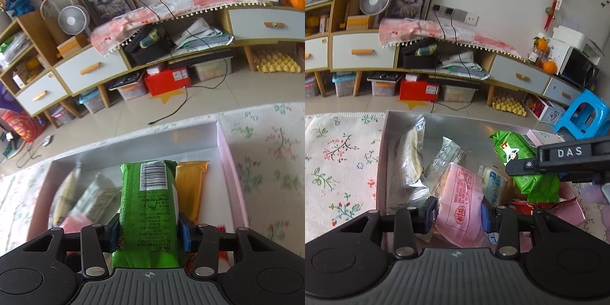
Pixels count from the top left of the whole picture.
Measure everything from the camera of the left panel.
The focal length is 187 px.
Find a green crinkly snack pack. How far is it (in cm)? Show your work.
Location: (147, 199)
Endpoints: (119, 215), (177, 213)
Size in the image = √((177 - 119)² + (215 - 213)²) = 58 px
True size ≈ 3.8 cm
Distance = focal length · true size / size in the image = 187 · 3.8 / 58 = 12.3 cm
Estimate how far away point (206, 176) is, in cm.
21.2
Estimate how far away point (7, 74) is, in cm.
80.3
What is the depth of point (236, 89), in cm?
75.9
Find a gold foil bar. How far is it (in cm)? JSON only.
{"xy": [190, 185], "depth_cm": 19.8}
